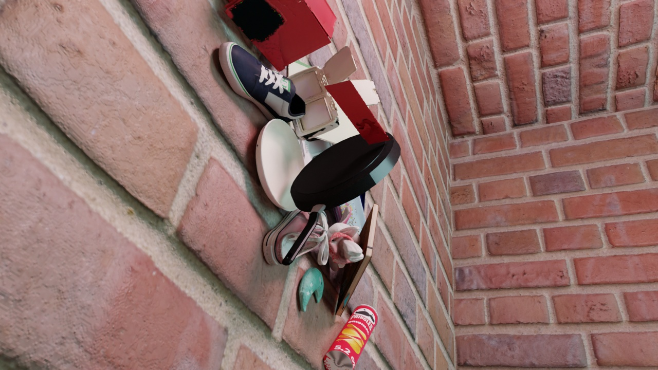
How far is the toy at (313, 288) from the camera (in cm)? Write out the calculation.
Edge pixels: (306, 270), (306, 311)
Real size across the view ≈ 8.5 cm
Size in pixels = 311 - 270 = 41 px
Focal length ≈ 470 px
Distance from the camera = focal length × real size / size in pixels = 470 × 8.5 / 41 = 97.4 cm
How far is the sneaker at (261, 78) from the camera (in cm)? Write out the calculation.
Edge pixels: (218, 48), (303, 115)
Real size across the view ≈ 20.3 cm
Size in pixels = √((303 - 218)² + (115 - 48)²) = 108 px
Distance from the camera = focal length × real size / size in pixels = 470 × 20.3 / 108 = 88.3 cm
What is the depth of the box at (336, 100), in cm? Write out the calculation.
Edge pixels: (288, 76), (385, 135)
Real size across the view ≈ 23.4 cm
Size in pixels = √((385 - 288)² + (135 - 76)²) = 114 px
Distance from the camera = focal length × real size / size in pixels = 470 × 23.4 / 114 = 96.5 cm
